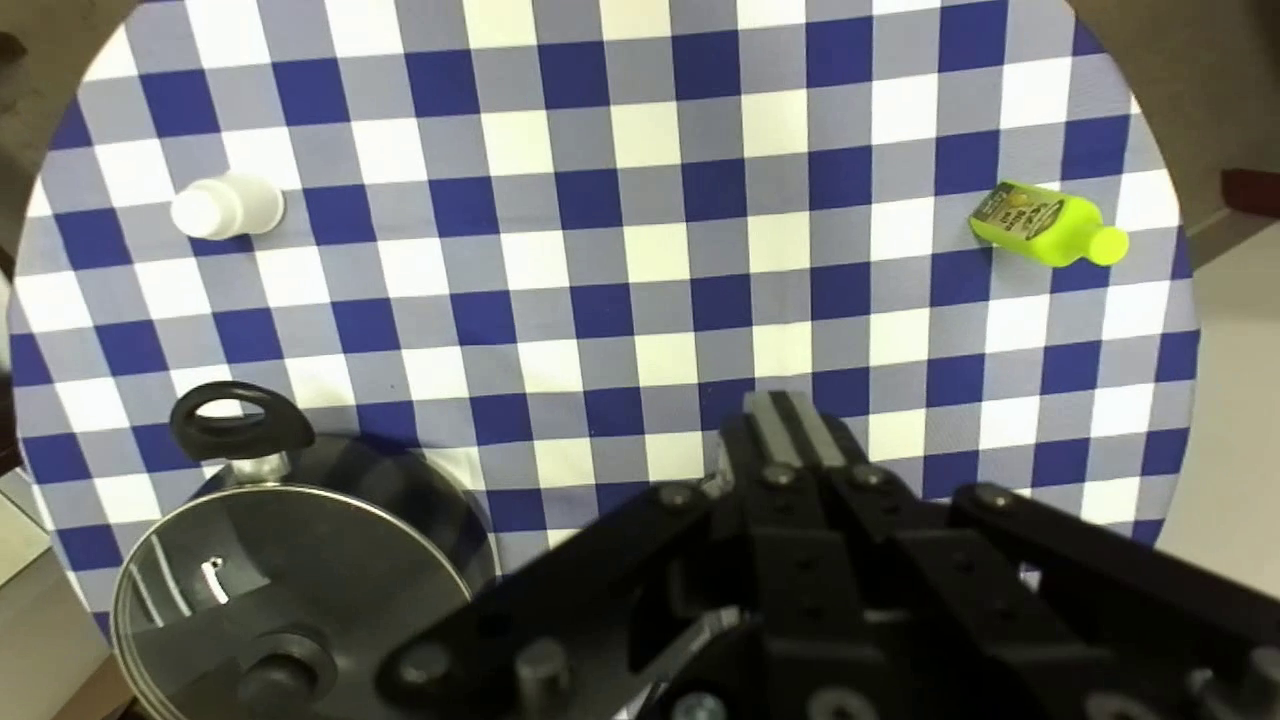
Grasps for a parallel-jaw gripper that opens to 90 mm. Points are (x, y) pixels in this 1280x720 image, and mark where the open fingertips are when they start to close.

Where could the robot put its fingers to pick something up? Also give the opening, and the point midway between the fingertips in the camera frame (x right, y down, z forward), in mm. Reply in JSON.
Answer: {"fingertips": [[207, 162], [246, 248]], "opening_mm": 58, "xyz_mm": [-269, -101, 480]}

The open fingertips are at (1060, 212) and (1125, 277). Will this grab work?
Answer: No

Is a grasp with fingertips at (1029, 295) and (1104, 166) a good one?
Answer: Yes

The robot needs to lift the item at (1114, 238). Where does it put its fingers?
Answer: [[1042, 280], [1093, 183]]

